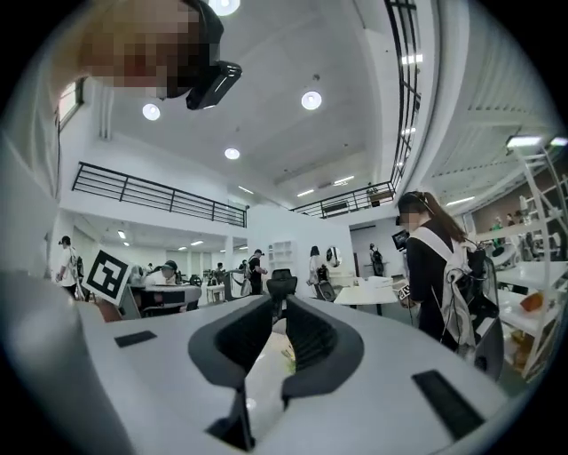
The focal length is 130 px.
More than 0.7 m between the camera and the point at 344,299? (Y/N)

Y.

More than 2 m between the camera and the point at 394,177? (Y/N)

Y.

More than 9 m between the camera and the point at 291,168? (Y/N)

N.

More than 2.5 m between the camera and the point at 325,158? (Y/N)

Y.

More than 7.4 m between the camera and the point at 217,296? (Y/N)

N.

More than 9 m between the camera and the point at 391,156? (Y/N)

N.

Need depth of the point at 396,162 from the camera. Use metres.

3.27 m.

